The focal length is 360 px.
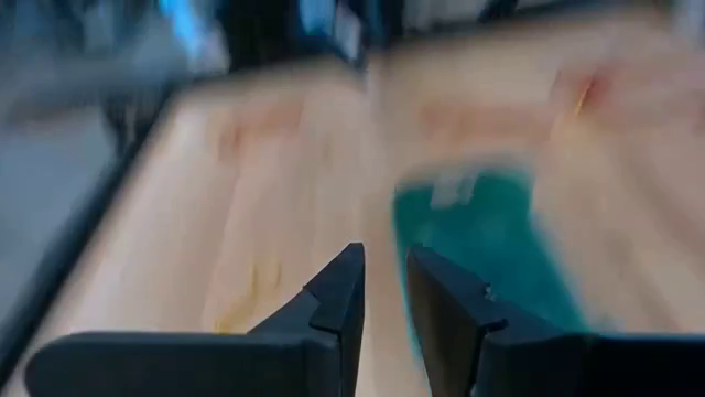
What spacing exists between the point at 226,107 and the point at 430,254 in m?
0.51

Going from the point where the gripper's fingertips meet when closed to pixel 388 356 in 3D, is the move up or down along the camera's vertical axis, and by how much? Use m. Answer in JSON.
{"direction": "down", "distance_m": 0.087}

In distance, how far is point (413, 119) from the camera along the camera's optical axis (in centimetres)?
42.0

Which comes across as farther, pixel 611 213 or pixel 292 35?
pixel 292 35

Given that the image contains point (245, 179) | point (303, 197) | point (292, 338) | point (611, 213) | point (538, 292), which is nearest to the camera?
point (292, 338)

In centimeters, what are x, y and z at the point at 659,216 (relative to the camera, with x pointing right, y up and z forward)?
(23.7, -1.1, 27.5)

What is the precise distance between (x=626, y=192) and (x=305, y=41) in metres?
0.49

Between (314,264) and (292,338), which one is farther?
(314,264)

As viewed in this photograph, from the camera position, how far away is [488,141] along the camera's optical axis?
1.213 ft

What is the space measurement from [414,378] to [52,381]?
9.01 inches

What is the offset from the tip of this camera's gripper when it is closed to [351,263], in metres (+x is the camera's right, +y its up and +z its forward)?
(-0.011, 0.004, -0.021)

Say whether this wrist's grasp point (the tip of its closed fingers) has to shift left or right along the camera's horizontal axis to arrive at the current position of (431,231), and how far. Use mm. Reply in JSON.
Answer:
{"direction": "right", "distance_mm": 51}

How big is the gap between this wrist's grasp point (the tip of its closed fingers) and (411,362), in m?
0.16

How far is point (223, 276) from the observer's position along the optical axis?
31.9cm

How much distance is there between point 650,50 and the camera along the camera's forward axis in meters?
0.42

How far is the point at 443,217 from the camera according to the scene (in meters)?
0.29

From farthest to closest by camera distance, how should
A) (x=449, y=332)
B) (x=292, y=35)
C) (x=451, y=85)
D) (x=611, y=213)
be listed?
(x=292, y=35)
(x=451, y=85)
(x=611, y=213)
(x=449, y=332)

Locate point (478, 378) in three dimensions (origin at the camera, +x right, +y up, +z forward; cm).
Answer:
(2.2, -3.1, 6.2)

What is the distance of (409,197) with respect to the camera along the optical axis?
0.29 meters

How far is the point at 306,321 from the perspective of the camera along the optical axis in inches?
2.39

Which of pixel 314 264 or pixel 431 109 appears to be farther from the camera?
pixel 431 109

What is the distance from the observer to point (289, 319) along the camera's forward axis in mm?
61

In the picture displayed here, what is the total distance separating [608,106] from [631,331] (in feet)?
0.82

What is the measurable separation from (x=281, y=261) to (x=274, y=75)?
366mm

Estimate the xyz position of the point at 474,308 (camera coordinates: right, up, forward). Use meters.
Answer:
(0.022, -0.020, 0.066)

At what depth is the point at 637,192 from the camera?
0.962 feet

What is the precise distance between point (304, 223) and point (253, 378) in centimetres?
30.9
